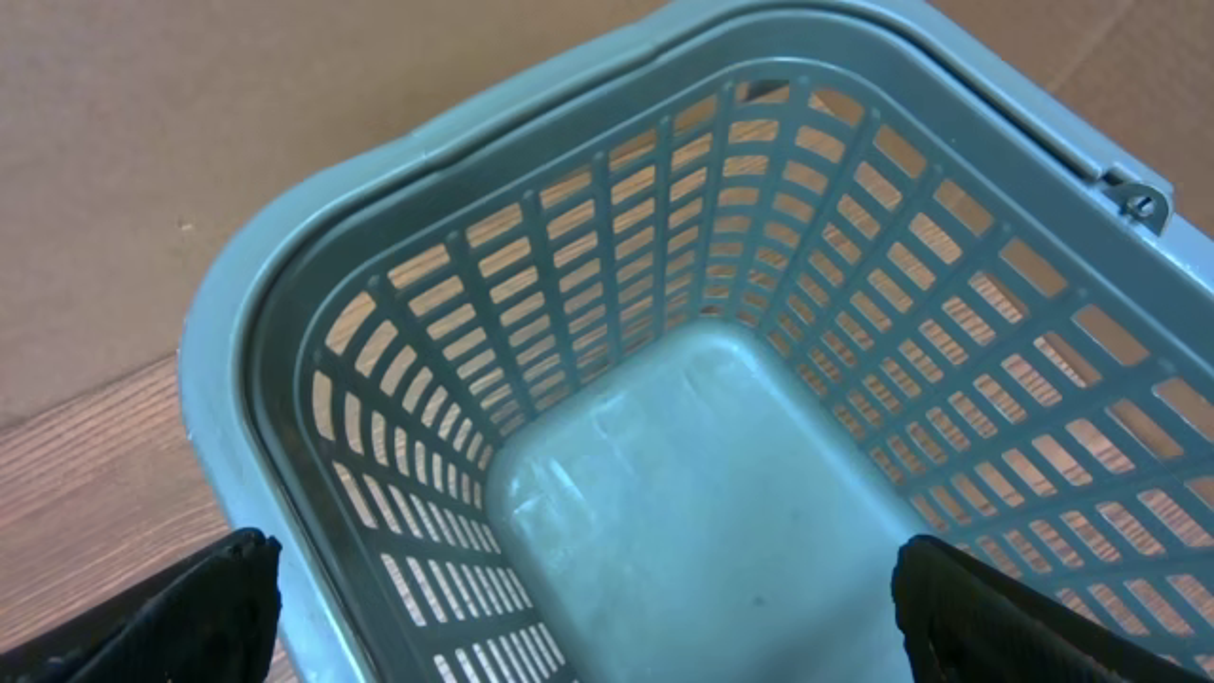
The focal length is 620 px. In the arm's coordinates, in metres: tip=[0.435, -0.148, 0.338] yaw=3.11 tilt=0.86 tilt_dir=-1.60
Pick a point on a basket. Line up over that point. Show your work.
Basket: pixel (685, 496)
Where the gripper would land: (604, 606)
Error right in the image ≈ 0.053 m
Error up in the image ≈ 0.068 m
Image right, in the arm's axes = (cos(yaw), sin(yaw)) = (cos(3.11), sin(3.11)) = (-1.000, 0.032)
Image up, in the arm's axes = (-sin(yaw), cos(yaw)) = (-0.032, -1.000)
Move = error right · image right + error up · image up = 0.053 · (-1.000, 0.032) + 0.068 · (-0.032, -1.000) = (-0.055, -0.066) m
Goal = tip + move = (0.435, -0.148) + (-0.055, -0.066) = (0.380, -0.214) m
Distance to move = √((-0.055)² + (-0.066)²) = 0.086 m
Lined up to begin with (within 0.02 m)? 0.086 ≥ 0.02, so no
